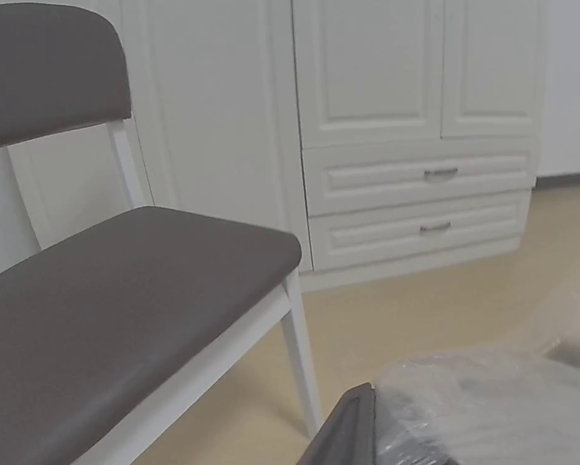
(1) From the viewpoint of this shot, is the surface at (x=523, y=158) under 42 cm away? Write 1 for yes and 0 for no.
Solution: 0
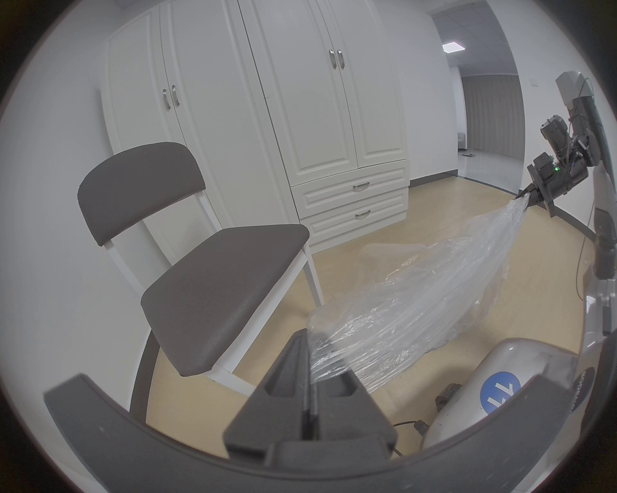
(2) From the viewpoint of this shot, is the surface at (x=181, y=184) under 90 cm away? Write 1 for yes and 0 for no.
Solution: 1
